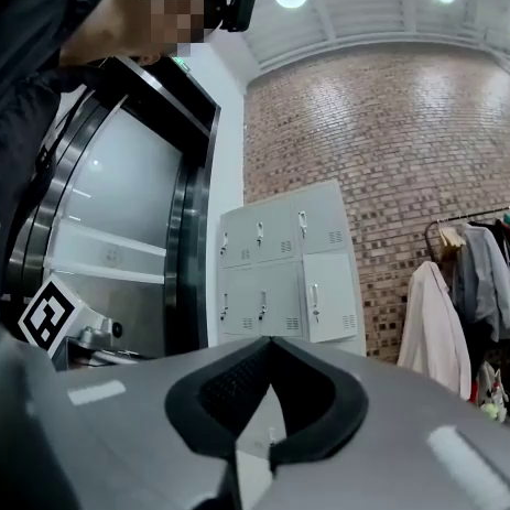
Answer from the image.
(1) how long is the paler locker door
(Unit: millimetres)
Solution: 417 mm.
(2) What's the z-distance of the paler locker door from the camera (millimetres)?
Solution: 764 mm.
